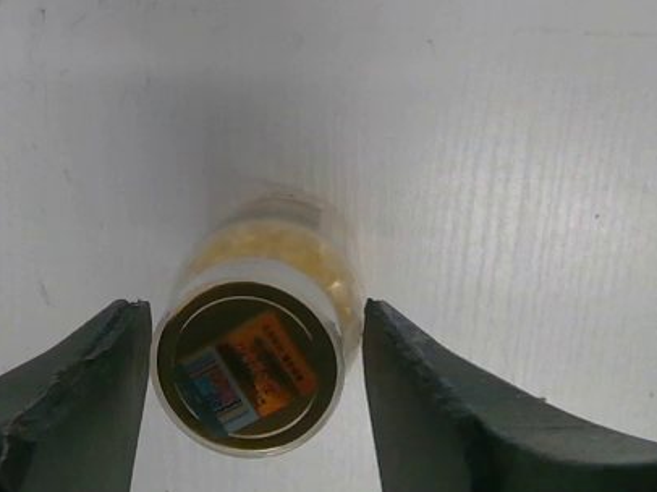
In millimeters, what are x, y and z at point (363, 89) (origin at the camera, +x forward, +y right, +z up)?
(208, 11, 51)

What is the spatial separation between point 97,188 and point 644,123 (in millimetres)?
181

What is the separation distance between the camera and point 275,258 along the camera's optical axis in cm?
13.5

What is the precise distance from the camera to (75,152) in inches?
8.38

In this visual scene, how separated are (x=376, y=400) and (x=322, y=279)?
2.9 centimetres

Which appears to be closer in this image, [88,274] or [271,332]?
[271,332]

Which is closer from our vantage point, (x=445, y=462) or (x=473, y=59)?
(x=445, y=462)

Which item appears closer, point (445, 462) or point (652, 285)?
point (445, 462)

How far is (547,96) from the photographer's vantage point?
208mm

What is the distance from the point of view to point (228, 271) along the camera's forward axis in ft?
0.417

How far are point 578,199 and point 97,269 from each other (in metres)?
0.165

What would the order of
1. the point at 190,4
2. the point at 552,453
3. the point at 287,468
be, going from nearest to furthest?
1. the point at 552,453
2. the point at 190,4
3. the point at 287,468

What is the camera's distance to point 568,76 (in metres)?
0.207

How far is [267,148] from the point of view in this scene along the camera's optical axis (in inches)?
8.35

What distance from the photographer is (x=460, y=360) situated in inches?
4.14

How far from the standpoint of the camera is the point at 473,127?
0.689 feet

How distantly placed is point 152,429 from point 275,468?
4.8 centimetres

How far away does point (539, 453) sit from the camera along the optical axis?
0.209 ft

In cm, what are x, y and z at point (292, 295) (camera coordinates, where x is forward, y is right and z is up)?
(12.3, -0.7, -1.0)

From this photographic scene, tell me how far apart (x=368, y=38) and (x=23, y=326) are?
0.526 ft

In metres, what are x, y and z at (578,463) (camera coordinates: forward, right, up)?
(0.051, 0.019, -0.017)

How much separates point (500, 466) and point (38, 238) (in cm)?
19.7

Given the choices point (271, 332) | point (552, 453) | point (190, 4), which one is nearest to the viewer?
point (552, 453)
